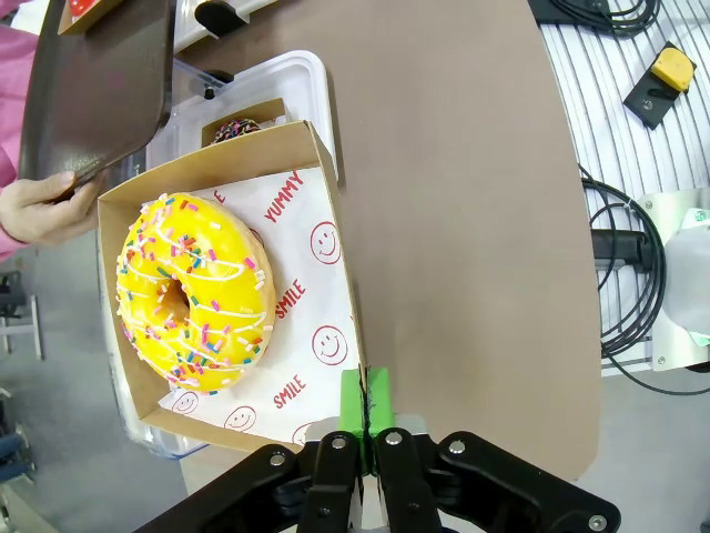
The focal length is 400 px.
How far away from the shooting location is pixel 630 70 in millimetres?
438

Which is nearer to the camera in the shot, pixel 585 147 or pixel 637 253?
pixel 637 253

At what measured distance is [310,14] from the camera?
461 millimetres

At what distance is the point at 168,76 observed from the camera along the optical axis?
0.278 meters

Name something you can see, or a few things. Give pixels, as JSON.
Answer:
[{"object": "open cardboard box", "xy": [322, 333]}, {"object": "yellow donut", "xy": [198, 294]}]

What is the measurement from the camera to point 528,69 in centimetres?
36.7

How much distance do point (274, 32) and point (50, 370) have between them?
10.123ft

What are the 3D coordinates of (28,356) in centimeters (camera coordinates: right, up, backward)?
(-277.0, -72.2, -253.7)

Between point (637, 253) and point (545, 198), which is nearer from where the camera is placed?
point (545, 198)

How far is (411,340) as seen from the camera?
419 millimetres

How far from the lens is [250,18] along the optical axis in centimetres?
49.9

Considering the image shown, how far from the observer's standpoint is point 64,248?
223.3 centimetres

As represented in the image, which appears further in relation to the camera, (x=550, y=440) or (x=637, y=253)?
(x=637, y=253)

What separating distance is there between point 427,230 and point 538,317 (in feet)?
0.476

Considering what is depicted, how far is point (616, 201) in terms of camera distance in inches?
17.71

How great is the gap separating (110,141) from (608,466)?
1472 millimetres

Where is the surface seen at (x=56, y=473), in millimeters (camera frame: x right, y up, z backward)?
(-2627, -1772, -2487)

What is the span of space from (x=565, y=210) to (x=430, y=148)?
155 mm
